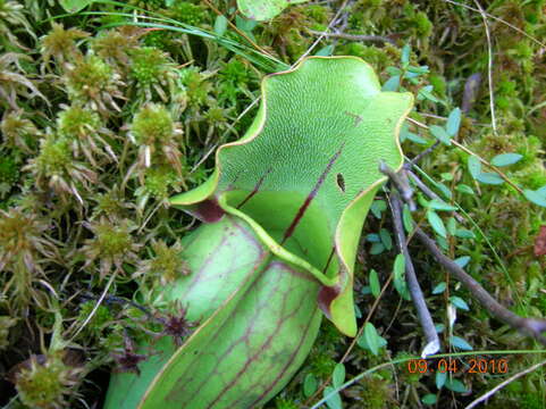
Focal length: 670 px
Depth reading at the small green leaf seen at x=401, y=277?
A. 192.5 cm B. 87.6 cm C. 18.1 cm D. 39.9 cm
C
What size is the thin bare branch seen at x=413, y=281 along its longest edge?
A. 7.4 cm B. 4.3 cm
B
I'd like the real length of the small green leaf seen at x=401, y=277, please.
1.2 cm.
